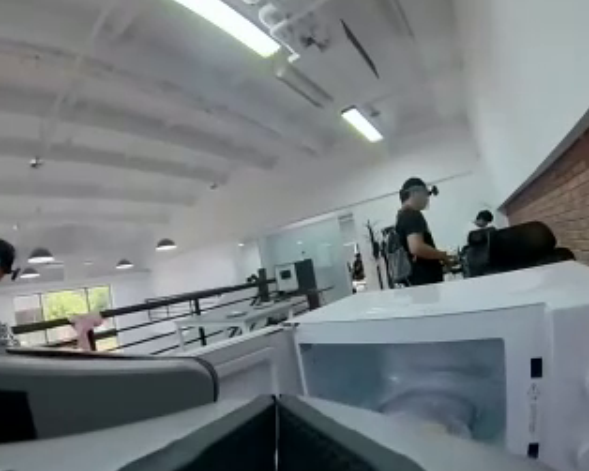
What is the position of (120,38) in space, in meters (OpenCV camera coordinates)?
(-1.517, -1.798, 2.021)

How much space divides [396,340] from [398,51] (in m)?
3.29

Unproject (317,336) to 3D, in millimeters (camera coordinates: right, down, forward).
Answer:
(35, 146, 393)

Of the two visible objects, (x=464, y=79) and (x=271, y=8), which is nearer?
(x=271, y=8)

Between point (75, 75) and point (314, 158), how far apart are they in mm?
4004

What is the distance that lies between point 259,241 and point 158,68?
3.22 metres

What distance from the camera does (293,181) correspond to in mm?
5255

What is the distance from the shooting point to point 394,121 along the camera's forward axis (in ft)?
13.54

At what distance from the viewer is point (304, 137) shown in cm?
465.1

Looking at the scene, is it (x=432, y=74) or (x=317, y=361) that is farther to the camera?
(x=432, y=74)

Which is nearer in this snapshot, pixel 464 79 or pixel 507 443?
pixel 507 443

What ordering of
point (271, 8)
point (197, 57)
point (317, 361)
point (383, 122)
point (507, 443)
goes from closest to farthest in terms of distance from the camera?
point (507, 443) < point (317, 361) < point (271, 8) < point (197, 57) < point (383, 122)

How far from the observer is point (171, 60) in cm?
250.3

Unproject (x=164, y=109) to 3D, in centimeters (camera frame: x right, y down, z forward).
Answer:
(-168.2, -167.1, 335.9)

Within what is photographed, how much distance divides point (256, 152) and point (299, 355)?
4.98 metres

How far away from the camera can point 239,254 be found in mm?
4964

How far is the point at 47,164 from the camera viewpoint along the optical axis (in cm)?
329.9

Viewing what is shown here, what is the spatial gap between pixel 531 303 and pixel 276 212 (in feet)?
16.29

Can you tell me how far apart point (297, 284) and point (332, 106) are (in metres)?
2.30

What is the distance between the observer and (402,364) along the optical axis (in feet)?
1.89

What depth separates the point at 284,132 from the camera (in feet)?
14.03

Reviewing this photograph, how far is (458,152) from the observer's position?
157.21 inches

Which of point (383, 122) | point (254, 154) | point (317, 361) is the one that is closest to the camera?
point (317, 361)
